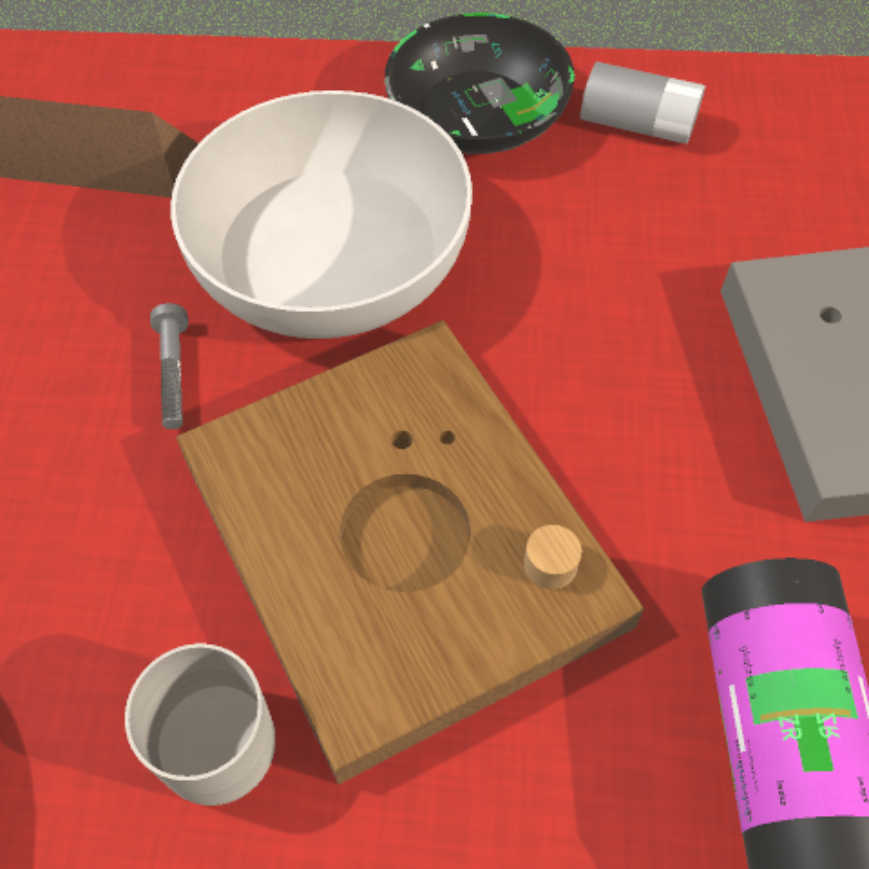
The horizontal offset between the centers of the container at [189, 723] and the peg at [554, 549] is 12.5 cm.
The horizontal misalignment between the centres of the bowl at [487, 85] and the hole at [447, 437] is 19.2 cm.
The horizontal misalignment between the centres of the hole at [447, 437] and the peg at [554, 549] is 6.1 cm.
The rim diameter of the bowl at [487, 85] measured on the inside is 8.2 cm.
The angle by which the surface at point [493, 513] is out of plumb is 90 deg.
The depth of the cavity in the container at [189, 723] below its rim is 3.6 cm.
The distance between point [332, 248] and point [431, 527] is 14.2 cm.
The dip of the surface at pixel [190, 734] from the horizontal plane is 0 deg.
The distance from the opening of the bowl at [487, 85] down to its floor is 2.1 cm.
